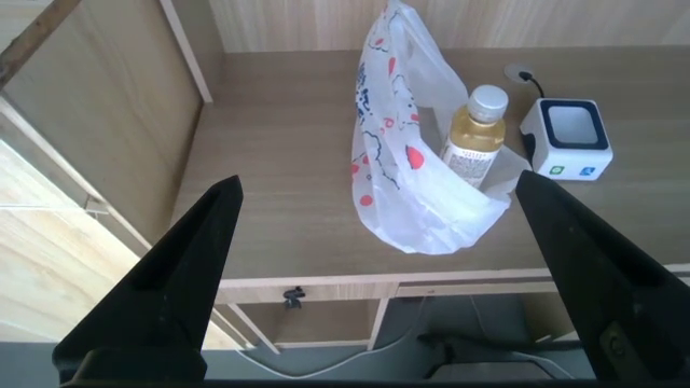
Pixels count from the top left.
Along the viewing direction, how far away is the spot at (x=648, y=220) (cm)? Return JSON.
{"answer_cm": 49.7}
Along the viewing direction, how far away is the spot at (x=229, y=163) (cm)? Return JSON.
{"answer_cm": 54.8}
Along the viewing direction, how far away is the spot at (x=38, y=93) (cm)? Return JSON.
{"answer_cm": 31.4}
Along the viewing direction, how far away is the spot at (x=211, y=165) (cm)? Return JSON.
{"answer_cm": 54.7}
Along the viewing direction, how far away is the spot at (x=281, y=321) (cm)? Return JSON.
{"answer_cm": 99.6}
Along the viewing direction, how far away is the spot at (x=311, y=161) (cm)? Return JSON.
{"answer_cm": 55.0}
